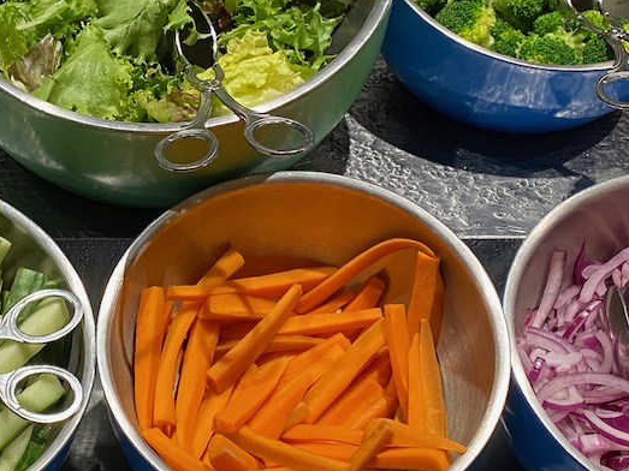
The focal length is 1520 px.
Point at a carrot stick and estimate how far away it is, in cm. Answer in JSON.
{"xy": [356, 270], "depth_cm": 86.4}
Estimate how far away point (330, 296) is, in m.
0.878
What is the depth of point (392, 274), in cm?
87.7
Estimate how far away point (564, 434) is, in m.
0.794
